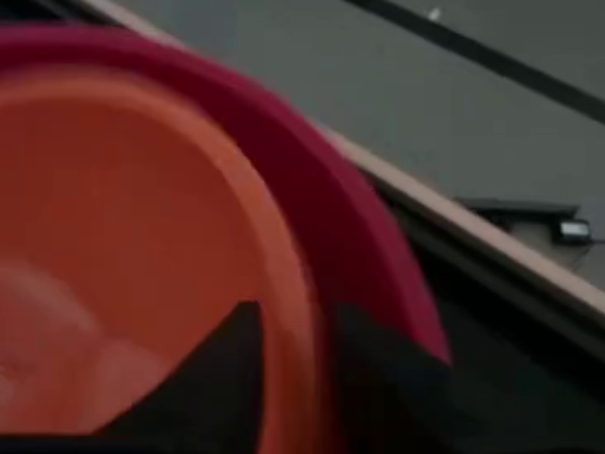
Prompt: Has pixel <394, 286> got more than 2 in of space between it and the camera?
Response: yes

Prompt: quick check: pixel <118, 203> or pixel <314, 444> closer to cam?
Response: pixel <314, 444>

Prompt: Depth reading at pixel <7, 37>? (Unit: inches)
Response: 6.9 in

